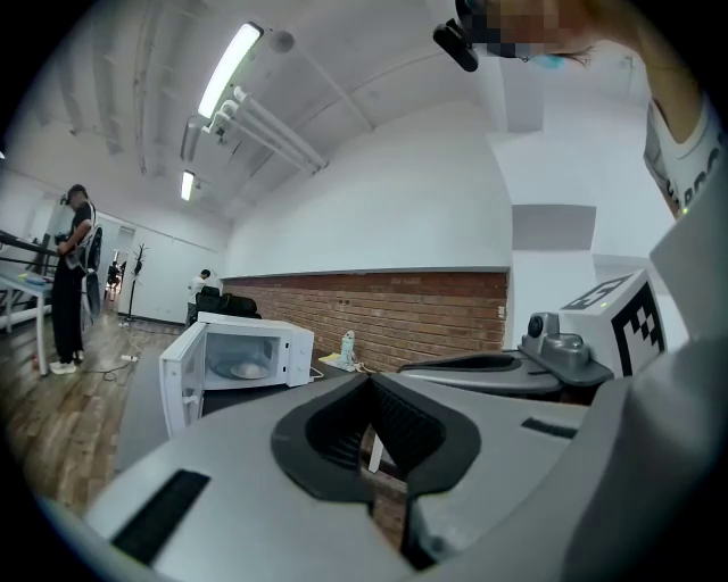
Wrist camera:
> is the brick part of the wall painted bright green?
no, it's reddish-brown
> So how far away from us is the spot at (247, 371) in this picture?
1.8 feet.
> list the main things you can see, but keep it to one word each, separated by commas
microwave, gripper, people, table, bottle, lights, pipes, wall, floor
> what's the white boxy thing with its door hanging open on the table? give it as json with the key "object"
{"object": "microwave"}
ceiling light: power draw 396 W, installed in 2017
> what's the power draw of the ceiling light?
396 W
